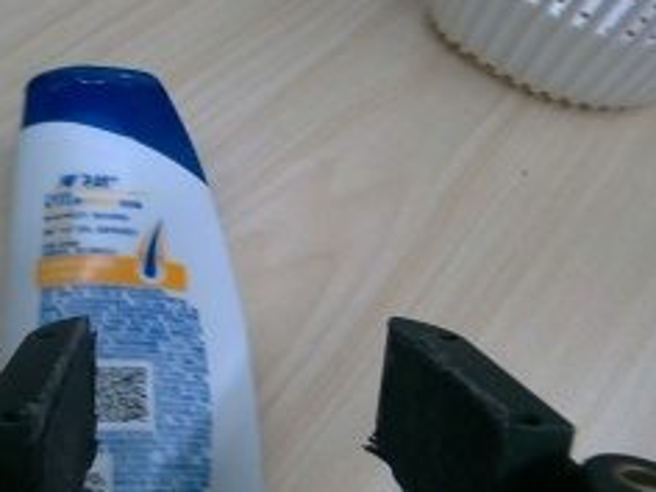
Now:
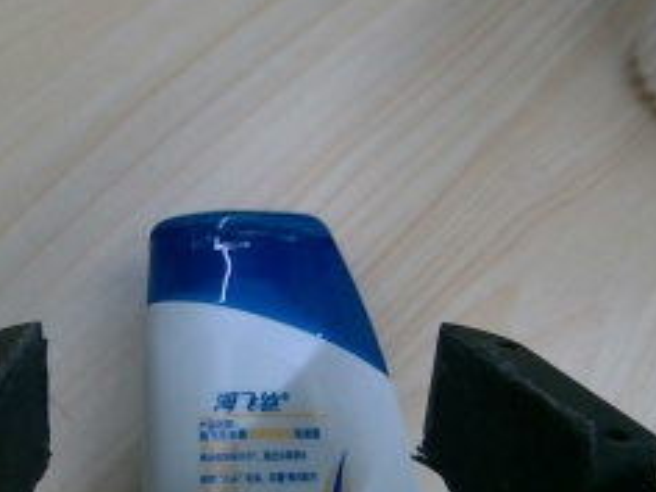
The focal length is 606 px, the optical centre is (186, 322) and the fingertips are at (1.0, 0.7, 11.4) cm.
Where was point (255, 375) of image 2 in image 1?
[92, 165]
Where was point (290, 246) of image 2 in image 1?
[128, 89]
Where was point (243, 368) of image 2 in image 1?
[82, 160]
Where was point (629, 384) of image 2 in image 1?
[426, 232]
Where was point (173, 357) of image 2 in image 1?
[31, 158]
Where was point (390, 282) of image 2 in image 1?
[233, 156]
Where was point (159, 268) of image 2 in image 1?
[28, 105]
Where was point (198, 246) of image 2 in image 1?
[58, 86]
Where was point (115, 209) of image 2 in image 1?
[8, 106]
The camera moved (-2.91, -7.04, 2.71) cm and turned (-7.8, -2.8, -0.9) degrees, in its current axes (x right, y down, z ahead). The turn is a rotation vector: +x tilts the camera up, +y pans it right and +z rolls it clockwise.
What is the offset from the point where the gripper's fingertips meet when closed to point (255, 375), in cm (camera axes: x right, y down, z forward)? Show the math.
Same point in image 1: (92, 165)
Lens distortion: small
With the camera's turn undone = (92, 165) rotated by (7.8, 2.8, 0.9) degrees = (122, 73)
Disparity in y = 73 − 375 = -302 px
Pixels from centre = 73 − 322 = -249 px
Depth = (focal length × move down − pixels from centre × move ahead) / disparity = (606 × (-7.04) − (-249) × 2.71) / (-302) = (-4266.24 − (-674.79)) / (-302) = -3591.45 / (-302) = 11.9 cm
Right of the camera = (x − centre x) × depth / focal length = (255 − 186) × 11.9 / 606 = 1.4 cm
Down from the camera = (y − centre y) × depth / focal length = (375 − 322) × 11.9 / 606 = 1.0 cm
From the fingertips = (right, down, depth) − fingertips = (1.4, 1.0, 11.9) − (1.0, 0.7, 11.4) = (0.4, 0.3, 0.5) cm
Between the fingers? yes
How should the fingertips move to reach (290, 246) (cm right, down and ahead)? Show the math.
Same point in image 1: (128, 89)
Lens distortion: small
With the camera's turn undone = (128, 89) rotated by (7.8, 2.8, 0.9) degrees = (160, -11)
Disparity in y = -11 − 246 = -257 px
Pixels from centre = -11 − 322 = -333 px
Depth = (focal length × move down − pixels from centre × move ahead) / disparity = (606 × (-7.04) − (-333) × 2.71) / (-257) = (-4266.24 − (-902.43)) / (-257) = -3363.81 / (-257) = 13.1 cm
Right of the camera = (x − centre x) × depth / focal length = (290 − 186) × 13.1 / 606 = 2.2 cm
Down from the camera = (y − centre y) × depth / focal length = (246 − 322) × 13.1 / 606 = -1.6 cm
From the fingertips = (right, down, depth) − fingertips = (2.2, -1.6, 13.1) − (1.0, 0.7, 11.4) = (1.2, -2.3, 1.7) cm
Between the fingers? no
